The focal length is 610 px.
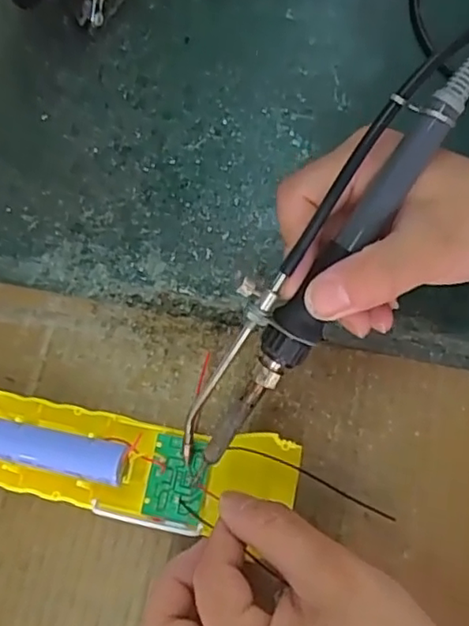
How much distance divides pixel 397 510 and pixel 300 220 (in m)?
0.147

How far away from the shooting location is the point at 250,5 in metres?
0.356

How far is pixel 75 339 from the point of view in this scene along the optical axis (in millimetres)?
310

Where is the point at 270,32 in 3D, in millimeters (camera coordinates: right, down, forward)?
(21, -166, 354)

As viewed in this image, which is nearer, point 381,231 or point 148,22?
point 381,231

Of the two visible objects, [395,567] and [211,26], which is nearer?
[395,567]

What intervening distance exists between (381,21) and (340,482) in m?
0.262

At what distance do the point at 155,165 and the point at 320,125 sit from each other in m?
0.096

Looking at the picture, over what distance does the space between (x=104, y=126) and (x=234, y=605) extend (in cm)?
25.0

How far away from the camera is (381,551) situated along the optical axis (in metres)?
0.284

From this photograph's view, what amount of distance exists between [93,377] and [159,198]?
102 millimetres

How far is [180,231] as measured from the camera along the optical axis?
0.330m

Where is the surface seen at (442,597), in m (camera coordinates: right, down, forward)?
(0.093, 0.127, 0.279)

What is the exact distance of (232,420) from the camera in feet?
0.843

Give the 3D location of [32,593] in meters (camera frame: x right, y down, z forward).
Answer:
(-0.091, 0.126, 0.285)

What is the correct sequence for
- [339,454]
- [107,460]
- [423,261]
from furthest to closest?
1. [339,454]
2. [107,460]
3. [423,261]

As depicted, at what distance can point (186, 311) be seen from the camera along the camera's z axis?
31.6 centimetres

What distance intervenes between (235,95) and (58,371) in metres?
0.182

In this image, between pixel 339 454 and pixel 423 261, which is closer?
pixel 423 261

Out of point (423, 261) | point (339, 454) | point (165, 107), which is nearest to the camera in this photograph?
point (423, 261)

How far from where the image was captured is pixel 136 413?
0.301m

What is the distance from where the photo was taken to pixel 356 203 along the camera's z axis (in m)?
0.237

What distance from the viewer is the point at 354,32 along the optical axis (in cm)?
35.4
